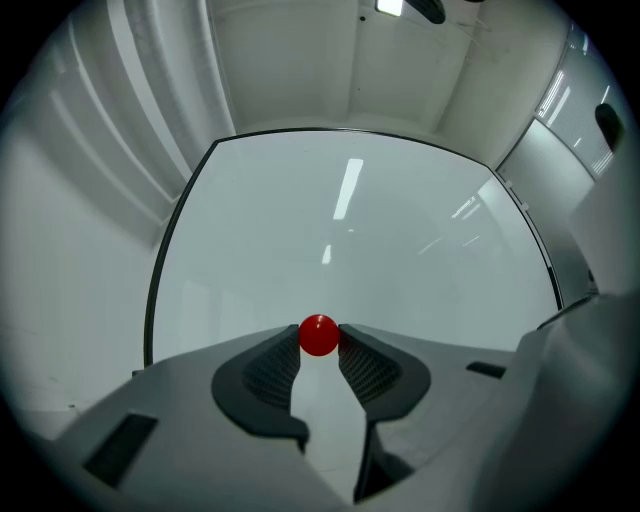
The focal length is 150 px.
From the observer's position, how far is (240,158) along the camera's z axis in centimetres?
29.4

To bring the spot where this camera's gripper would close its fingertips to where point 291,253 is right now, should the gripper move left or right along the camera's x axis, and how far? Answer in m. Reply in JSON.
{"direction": "left", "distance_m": 0.046}

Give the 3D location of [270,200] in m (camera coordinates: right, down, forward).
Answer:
(-0.083, -0.092, 0.242)

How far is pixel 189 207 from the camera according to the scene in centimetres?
22.9

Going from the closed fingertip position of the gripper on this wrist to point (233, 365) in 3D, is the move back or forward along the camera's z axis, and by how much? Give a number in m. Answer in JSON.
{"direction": "back", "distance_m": 0.061}

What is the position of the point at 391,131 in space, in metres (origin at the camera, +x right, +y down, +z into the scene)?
(0.883, -1.500, 1.429)

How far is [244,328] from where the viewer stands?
0.522ft

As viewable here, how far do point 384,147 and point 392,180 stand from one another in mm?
157

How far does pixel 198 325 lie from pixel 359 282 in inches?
8.63

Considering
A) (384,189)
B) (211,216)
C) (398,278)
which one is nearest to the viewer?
(398,278)

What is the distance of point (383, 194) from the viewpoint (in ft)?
0.861

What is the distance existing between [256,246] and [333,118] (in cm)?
200.6

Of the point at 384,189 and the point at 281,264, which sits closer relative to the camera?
the point at 281,264

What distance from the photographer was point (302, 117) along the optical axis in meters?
1.369

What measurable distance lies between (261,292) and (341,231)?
0.462 feet

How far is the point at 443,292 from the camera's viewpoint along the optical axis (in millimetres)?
187

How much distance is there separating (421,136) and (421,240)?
240.0 cm

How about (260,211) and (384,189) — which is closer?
(260,211)

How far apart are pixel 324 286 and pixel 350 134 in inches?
17.27

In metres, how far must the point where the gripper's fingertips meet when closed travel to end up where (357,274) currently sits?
0.099

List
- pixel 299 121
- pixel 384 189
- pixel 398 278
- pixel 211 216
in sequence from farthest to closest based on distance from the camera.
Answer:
pixel 299 121 > pixel 384 189 > pixel 211 216 > pixel 398 278

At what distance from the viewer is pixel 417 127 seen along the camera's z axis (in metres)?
1.642

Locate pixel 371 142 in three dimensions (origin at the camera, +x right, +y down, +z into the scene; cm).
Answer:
(14.8, -31.7, 35.6)

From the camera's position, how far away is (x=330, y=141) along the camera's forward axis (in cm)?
33.8

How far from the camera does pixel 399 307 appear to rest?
178mm

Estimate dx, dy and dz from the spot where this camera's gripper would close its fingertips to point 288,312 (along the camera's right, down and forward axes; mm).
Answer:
(-44, 16, 61)
